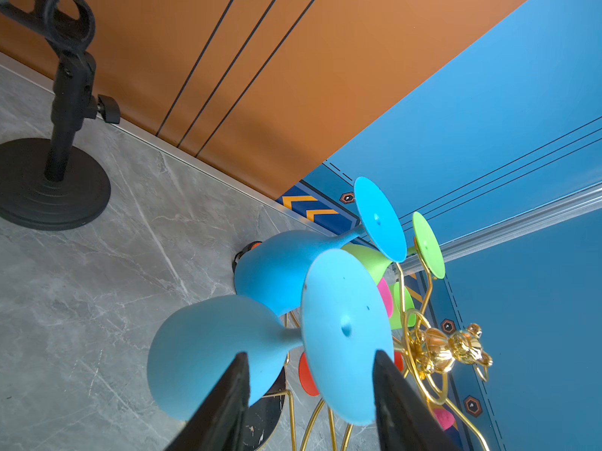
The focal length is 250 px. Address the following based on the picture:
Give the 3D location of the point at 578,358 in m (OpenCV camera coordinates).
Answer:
(0.658, 0.295, 0.570)

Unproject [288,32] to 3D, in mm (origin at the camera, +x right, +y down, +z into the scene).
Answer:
(-16, -250, 346)

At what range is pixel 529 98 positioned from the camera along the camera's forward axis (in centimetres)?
42.8

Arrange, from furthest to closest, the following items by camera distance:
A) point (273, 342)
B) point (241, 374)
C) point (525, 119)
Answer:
1. point (525, 119)
2. point (273, 342)
3. point (241, 374)

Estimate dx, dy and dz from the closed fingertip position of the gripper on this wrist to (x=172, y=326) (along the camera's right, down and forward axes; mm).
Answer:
(-101, 22, 101)

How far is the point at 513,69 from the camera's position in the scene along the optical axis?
1.276ft

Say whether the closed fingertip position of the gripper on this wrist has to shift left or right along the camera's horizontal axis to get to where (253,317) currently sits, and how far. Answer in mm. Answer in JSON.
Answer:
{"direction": "left", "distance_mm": 37}

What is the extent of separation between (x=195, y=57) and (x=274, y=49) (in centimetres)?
11.3

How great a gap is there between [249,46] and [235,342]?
1.198ft

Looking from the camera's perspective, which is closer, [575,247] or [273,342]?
[273,342]

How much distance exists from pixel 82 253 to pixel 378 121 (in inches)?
18.97

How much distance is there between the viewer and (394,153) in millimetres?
526

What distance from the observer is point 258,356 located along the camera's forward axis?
0.157m

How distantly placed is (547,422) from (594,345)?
20.2 centimetres

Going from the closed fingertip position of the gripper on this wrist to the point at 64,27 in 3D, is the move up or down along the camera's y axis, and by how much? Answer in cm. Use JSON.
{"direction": "up", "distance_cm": 19.2}

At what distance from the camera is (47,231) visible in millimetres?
307

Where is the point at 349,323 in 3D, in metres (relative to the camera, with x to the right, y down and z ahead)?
(0.026, 0.049, 0.134)

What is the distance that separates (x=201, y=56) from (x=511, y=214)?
0.861 meters

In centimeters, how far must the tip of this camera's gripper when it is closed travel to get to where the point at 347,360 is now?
3.3

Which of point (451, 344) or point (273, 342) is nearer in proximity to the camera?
point (273, 342)

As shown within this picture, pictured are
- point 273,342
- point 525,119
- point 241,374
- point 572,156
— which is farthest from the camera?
point 572,156

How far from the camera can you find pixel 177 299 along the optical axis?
1.222ft

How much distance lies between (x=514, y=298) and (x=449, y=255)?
20.8 cm

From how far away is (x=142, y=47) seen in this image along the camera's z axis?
35.9 centimetres

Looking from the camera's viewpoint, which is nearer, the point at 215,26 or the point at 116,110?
the point at 116,110

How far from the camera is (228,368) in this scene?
8.2cm

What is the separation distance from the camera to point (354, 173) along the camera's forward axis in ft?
1.868
